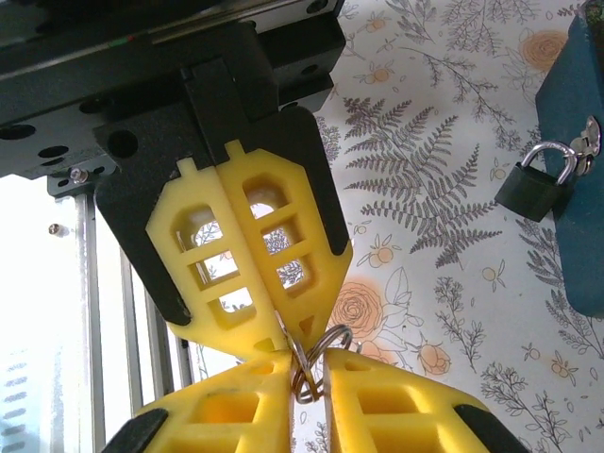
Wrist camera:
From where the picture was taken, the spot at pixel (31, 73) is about 7.3 centimetres away.
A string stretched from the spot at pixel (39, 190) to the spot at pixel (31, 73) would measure 32.3 centimetres.
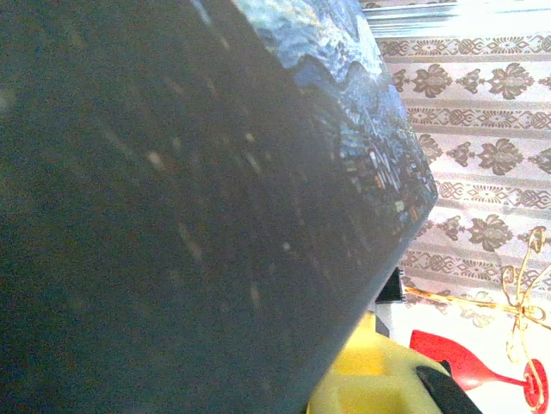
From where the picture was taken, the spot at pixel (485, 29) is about 63.0 centimetres away.
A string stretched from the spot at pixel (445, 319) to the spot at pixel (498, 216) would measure 21.4 centimetres.
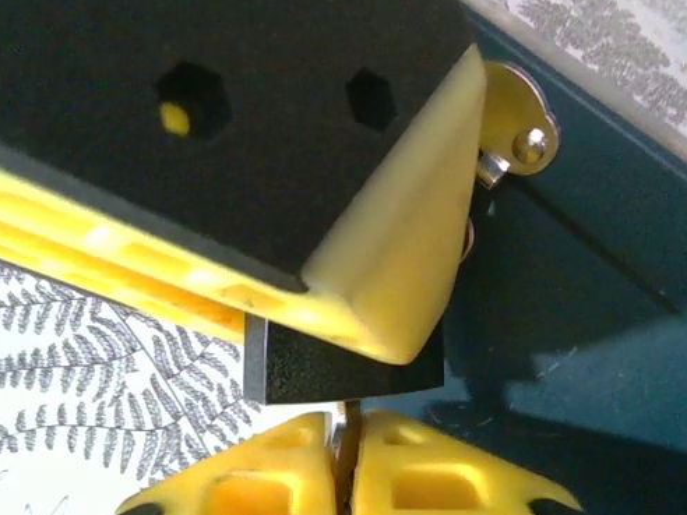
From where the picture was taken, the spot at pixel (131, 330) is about 17.2 centimetres away.
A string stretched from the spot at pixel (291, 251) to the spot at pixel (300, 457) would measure 4.2 centimetres.
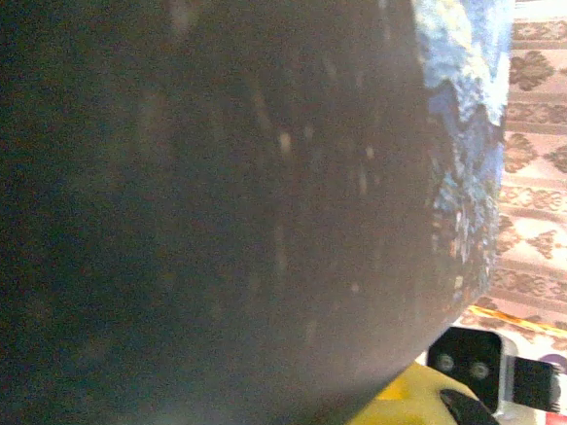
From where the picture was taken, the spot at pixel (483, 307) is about 63.2 centimetres away.
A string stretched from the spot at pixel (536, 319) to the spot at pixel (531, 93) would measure 37.4 centimetres.
